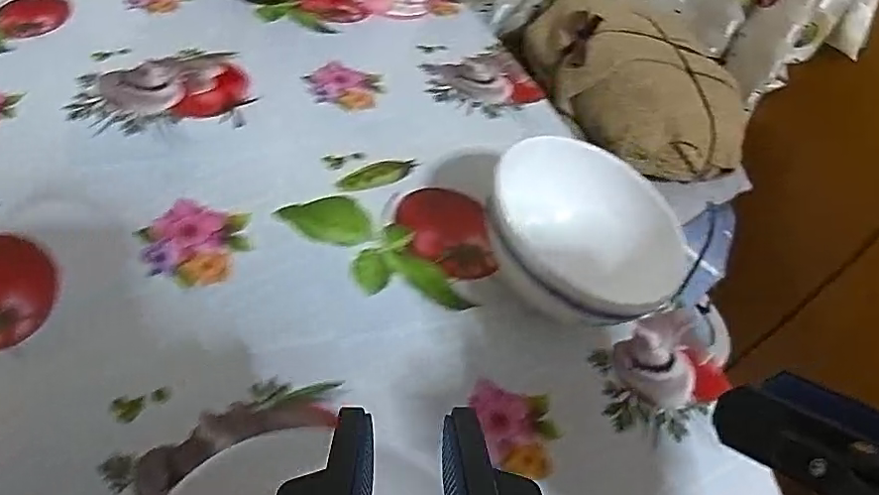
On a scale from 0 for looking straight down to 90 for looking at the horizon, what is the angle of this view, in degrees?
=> 44 degrees
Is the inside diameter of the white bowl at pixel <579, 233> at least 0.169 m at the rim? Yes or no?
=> no
